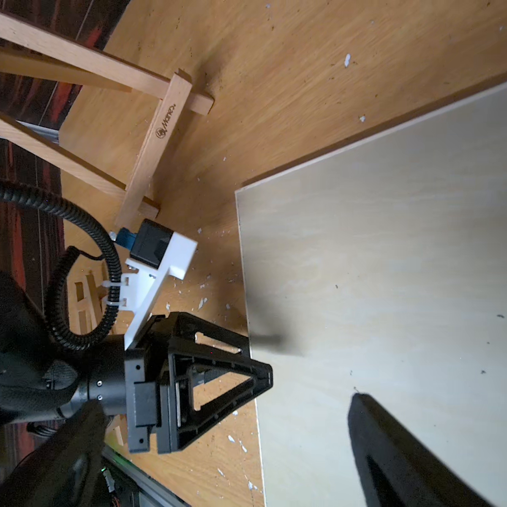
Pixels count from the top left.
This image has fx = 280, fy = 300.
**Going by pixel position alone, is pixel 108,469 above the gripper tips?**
No

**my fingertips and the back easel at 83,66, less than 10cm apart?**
No

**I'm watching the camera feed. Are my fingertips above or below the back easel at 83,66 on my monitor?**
Below

